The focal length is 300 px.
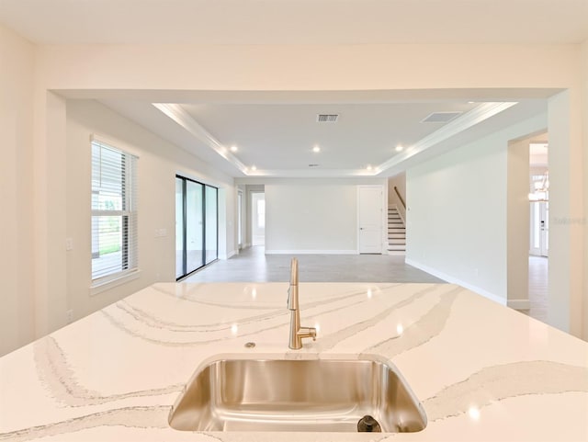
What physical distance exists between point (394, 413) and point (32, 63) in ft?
11.2

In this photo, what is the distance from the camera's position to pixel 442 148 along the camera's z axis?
18.0 feet

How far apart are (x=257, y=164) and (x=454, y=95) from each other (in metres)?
6.41

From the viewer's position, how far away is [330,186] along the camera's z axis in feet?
32.3

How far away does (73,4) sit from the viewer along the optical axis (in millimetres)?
2004

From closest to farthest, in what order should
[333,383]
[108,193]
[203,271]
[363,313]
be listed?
[333,383] < [363,313] < [108,193] < [203,271]

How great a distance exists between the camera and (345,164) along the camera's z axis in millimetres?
8211

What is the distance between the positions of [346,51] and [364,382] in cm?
245

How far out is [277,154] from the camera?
7000 millimetres

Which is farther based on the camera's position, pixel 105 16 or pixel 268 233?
pixel 268 233

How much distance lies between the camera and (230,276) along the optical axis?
6.43 meters

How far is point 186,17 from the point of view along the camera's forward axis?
2.14 meters

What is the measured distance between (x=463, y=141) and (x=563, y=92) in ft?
8.30

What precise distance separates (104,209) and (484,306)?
3734mm

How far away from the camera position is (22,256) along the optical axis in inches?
92.6

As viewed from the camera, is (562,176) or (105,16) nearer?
(105,16)

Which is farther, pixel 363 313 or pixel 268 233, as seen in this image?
pixel 268 233

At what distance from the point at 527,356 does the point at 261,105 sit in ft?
11.8

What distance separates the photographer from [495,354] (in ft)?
3.17

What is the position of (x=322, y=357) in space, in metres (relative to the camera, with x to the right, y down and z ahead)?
(0.09, 0.45, 0.99)

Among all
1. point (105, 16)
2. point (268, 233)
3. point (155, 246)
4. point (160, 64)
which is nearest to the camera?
point (105, 16)

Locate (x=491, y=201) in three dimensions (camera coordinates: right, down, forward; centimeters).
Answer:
(297, -29, 454)

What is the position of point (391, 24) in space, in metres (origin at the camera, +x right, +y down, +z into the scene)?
(0.71, -1.43, 2.21)
